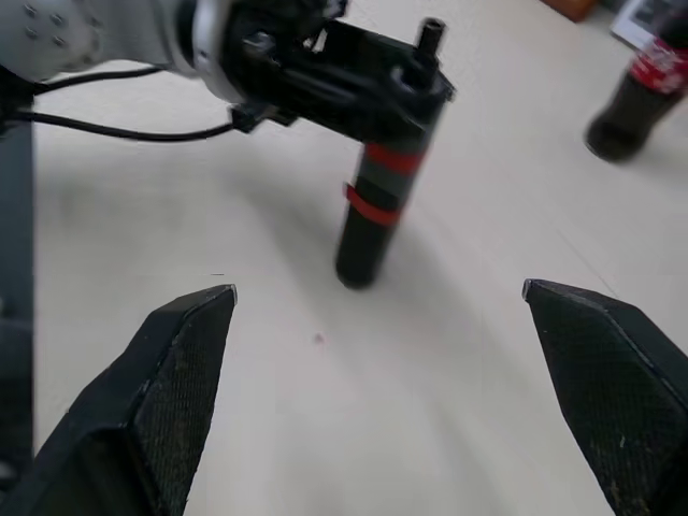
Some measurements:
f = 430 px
Between pixel (x=655, y=349) and pixel (x=377, y=213), which is nearer the lens?
Answer: pixel (x=655, y=349)
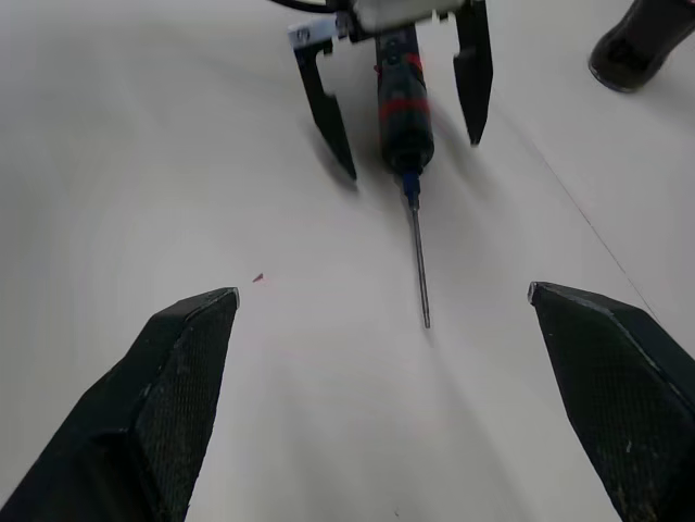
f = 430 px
Between pixel (x=607, y=94) and the electric screwdriver at (x=404, y=102), which is nearer the lens?
Answer: electric screwdriver at (x=404, y=102)
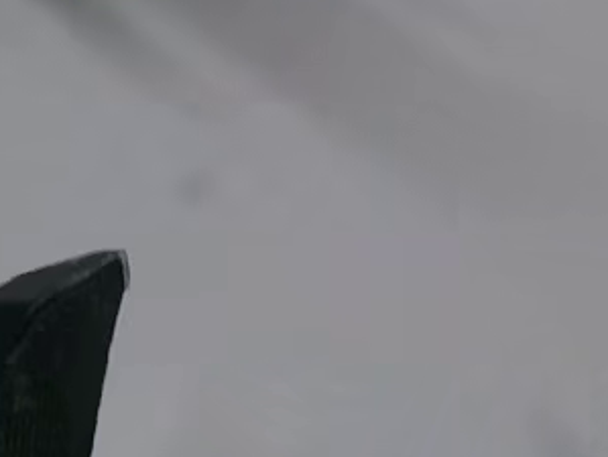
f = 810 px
Between pixel (x=279, y=155) and pixel (x=415, y=7), which is nearer the lens?
Answer: pixel (x=279, y=155)
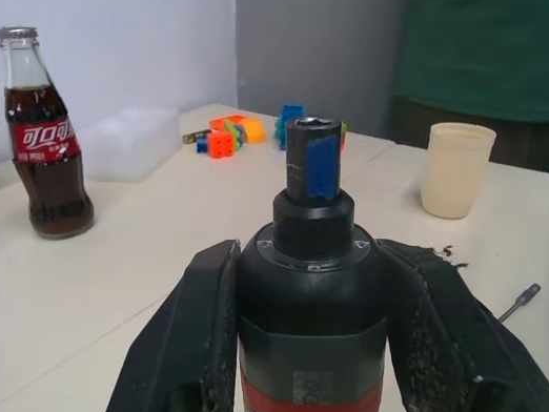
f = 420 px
Between the cream cup at (x=454, y=167) and pixel (x=312, y=215), which is nearer the lens?
Answer: pixel (x=312, y=215)
